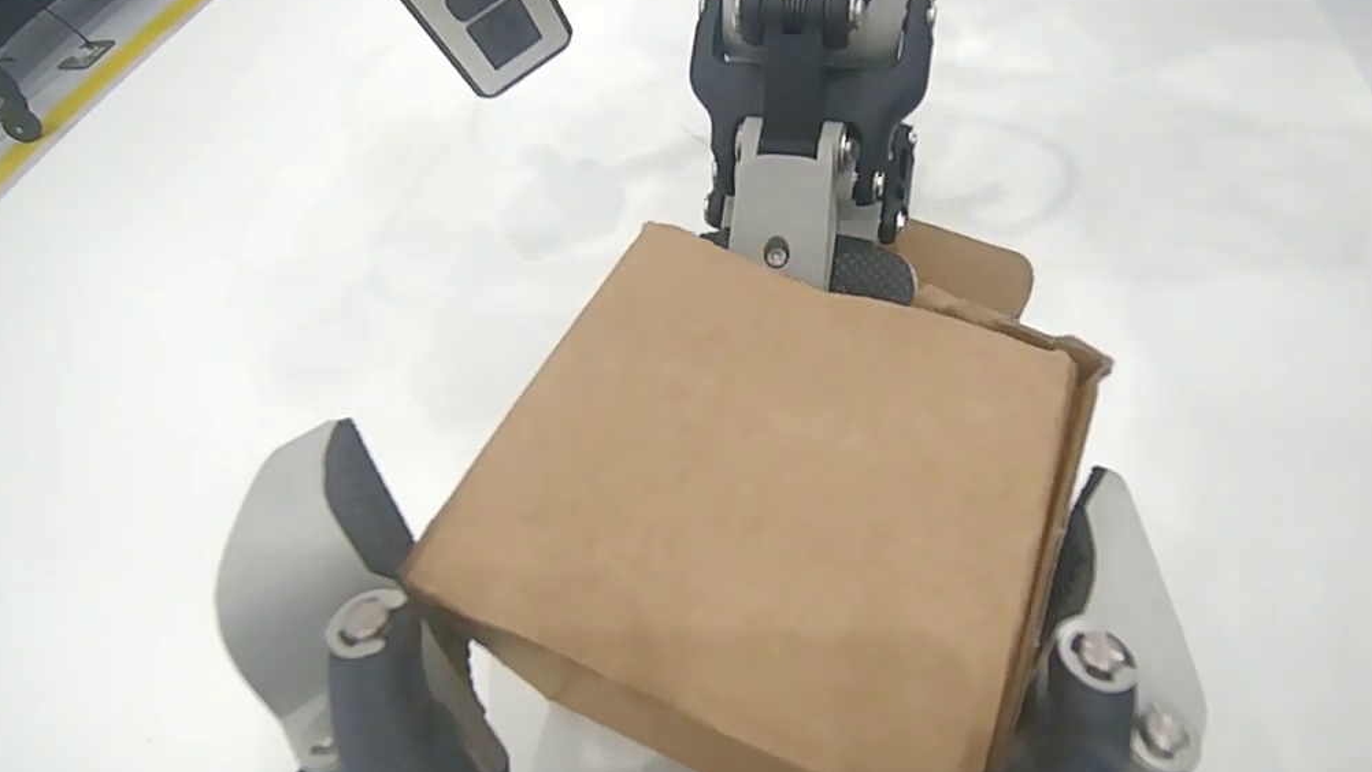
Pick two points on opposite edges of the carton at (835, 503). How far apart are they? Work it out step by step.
Actual size ≈ 8.6 cm
Opposite edges: (545, 362), (1048, 608)
Size in the image = √((1048 - 545)² + (608 - 362)²) = 560 px
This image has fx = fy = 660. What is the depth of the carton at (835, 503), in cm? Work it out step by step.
Depth = focal length × actual size / size in the image = 660 × 8.6 / 560 = 10.1 cm
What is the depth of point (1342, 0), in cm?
143.1
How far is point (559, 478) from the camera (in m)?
0.10
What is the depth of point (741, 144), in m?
0.14
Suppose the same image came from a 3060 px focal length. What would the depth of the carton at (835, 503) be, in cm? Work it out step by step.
Depth = focal length × actual size / size in the image = 3060 × 8.6 / 560 = 47.0 cm
